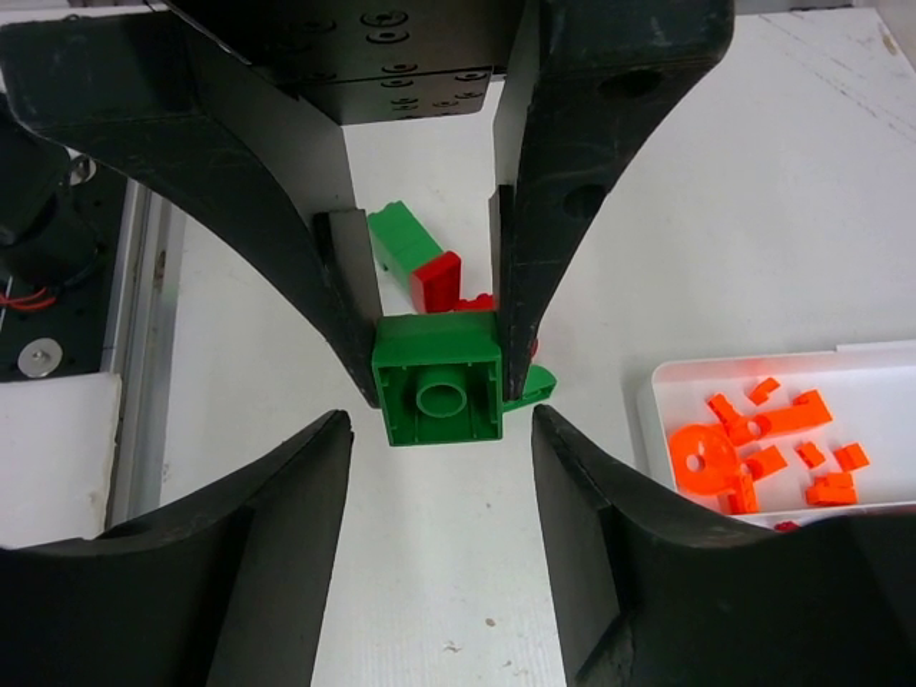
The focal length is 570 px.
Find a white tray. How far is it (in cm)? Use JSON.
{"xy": [866, 382], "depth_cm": 40.9}
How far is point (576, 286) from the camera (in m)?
0.444
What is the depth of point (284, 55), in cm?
9.1
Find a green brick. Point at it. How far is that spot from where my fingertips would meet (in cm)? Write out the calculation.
Where the fingertips would meet: at (440, 420), depth ≈ 14.9 cm
Green brick: at (437, 364), depth ≈ 14.6 cm
Ahead = object depth - fingertip depth = 14.6 - 14.9 = -0.3 cm
Right of the fingertips ≈ -0.1 cm
Down from the fingertips ≈ -1.5 cm
Straight-line distance = √(ahead² + right² + down²) = √((-0.3)² + (-0.1)² + (-1.5)²) = 1.5 cm
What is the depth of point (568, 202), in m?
0.105
